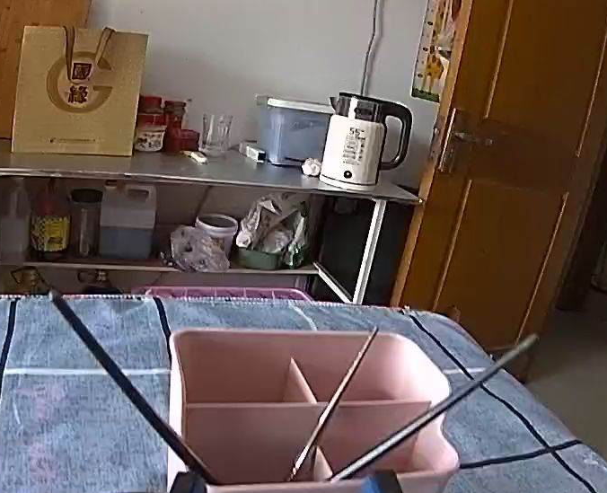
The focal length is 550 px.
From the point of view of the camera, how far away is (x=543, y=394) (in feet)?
6.851

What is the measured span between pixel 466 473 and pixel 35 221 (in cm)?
133.8

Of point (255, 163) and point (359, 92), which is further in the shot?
point (359, 92)

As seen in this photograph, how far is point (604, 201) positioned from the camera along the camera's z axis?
304.9 cm

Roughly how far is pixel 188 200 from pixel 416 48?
928 millimetres

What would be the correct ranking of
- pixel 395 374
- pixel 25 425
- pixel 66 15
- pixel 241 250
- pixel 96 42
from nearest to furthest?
pixel 395 374 < pixel 25 425 < pixel 96 42 < pixel 66 15 < pixel 241 250

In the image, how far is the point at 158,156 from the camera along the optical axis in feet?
4.571

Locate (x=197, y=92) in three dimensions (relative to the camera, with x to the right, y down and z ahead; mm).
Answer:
(-307, -469, 1593)

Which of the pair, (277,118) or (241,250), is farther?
(241,250)

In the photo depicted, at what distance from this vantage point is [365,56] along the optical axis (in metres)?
1.747

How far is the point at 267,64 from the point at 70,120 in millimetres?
645

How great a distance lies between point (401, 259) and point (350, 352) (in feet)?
4.118

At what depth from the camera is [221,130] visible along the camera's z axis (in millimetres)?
1548

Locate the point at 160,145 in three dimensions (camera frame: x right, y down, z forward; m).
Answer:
(-0.382, -0.283, 1.455)

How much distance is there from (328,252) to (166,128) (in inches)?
24.74

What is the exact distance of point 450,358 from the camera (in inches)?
24.66

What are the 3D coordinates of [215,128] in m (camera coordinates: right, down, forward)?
(-0.243, -0.338, 1.536)

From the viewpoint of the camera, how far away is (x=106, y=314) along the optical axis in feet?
1.814

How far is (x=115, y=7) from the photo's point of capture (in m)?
1.427

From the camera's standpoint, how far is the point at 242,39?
1589mm

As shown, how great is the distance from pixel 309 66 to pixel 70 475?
5.083 feet

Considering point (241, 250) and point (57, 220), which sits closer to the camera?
point (57, 220)

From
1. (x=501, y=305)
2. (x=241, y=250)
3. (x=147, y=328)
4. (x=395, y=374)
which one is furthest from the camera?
(x=501, y=305)
